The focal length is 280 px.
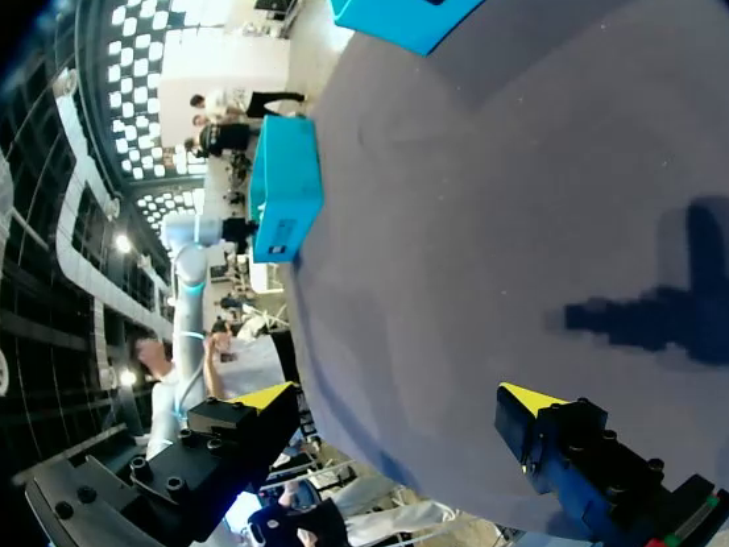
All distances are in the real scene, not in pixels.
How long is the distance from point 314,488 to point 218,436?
12.474 feet

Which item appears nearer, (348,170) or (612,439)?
(612,439)

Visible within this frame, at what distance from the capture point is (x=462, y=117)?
26.5 cm

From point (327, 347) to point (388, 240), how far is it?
0.40 meters

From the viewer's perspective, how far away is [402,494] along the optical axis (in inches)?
74.71

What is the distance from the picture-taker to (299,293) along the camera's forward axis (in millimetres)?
878

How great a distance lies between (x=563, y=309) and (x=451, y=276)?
0.14 meters

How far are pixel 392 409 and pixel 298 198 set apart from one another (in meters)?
0.49

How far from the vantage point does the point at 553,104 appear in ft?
0.55

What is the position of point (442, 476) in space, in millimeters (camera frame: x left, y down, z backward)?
(-111, 313, -331)

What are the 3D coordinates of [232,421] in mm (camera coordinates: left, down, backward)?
(43, 45, -71)

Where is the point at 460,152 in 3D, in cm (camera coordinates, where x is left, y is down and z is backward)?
(-10.3, -13.7, -27.5)

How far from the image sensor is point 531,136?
0.642 ft

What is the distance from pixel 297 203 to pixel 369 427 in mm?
526

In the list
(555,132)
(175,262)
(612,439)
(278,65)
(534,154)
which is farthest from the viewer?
(278,65)

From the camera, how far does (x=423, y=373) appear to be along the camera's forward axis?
36.0 centimetres

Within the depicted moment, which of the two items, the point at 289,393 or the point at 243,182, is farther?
the point at 243,182

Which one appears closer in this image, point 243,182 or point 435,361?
point 435,361

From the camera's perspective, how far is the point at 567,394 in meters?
0.18

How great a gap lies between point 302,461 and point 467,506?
521.0 centimetres

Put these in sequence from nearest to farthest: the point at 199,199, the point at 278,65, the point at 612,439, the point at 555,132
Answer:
the point at 612,439 → the point at 555,132 → the point at 278,65 → the point at 199,199

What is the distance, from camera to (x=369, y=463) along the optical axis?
0.56 m

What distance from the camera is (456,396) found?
0.30 m
